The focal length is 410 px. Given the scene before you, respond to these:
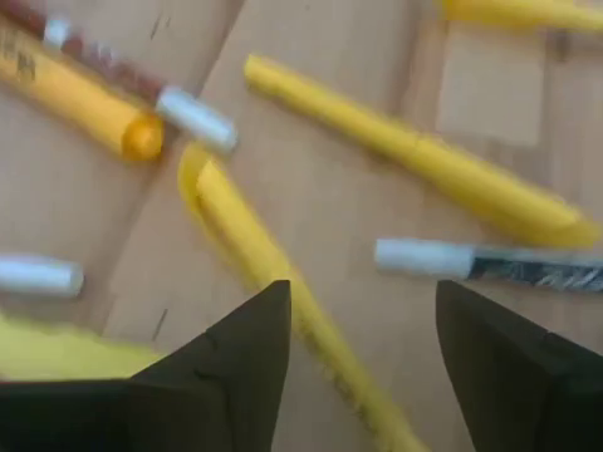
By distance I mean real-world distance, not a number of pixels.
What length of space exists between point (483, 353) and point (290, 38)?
0.148 meters

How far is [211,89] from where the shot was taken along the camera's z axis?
0.163 m

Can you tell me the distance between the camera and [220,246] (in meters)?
0.134

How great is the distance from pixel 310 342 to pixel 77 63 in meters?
0.131

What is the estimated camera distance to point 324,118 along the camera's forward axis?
0.153m

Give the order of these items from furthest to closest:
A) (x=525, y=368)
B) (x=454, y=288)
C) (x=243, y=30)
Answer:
(x=243, y=30) > (x=454, y=288) > (x=525, y=368)

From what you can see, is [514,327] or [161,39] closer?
[514,327]

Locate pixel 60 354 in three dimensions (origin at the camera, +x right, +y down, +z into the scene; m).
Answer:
(-0.061, 0.033, 0.107)

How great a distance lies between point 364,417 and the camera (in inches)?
4.31

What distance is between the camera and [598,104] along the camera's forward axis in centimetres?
15.7

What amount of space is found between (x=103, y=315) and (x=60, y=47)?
105mm

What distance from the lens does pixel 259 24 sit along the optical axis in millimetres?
178

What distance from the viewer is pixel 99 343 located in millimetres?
110

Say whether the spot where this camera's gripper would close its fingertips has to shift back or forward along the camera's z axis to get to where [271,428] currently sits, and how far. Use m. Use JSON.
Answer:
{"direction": "back", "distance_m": 0.022}

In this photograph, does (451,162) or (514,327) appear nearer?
(514,327)

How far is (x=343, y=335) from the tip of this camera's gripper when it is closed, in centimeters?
2.0

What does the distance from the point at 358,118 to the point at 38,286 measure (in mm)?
116

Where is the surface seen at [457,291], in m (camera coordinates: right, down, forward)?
(0.038, 0.016, 0.095)

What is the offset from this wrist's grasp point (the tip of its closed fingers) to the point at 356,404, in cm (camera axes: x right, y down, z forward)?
(-0.3, 3.0, 0.2)

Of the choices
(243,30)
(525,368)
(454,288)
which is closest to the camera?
(525,368)

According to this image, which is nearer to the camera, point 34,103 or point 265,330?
point 265,330

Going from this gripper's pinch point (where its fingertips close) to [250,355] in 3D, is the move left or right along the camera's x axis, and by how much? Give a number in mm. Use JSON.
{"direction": "left", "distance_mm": 26}

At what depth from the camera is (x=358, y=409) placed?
110mm

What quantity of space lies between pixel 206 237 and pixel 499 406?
0.097 meters

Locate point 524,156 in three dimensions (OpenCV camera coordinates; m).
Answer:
(0.084, -0.026, 0.148)

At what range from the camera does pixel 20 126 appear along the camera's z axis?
0.157 meters

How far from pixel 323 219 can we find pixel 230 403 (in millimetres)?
87
